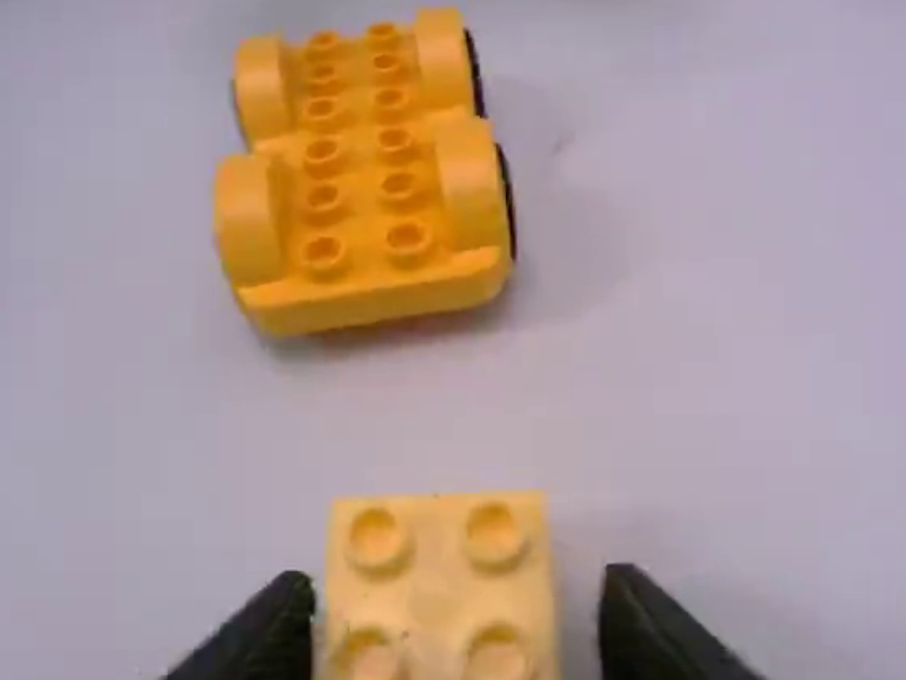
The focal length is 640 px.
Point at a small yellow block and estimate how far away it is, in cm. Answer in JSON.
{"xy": [438, 646], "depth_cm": 8.1}
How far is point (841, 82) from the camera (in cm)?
17.6
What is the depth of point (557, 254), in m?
0.149
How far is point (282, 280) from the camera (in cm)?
12.3
